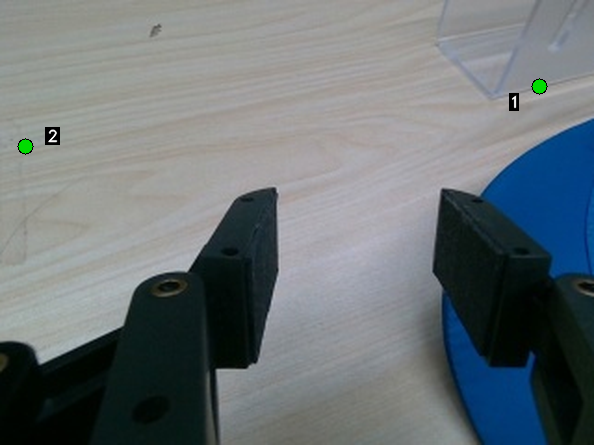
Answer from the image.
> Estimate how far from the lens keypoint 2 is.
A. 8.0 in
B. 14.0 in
A. 8.0 in
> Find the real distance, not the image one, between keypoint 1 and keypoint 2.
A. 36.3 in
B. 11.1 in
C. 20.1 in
B. 11.1 in
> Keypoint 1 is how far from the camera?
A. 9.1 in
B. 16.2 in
A. 9.1 in
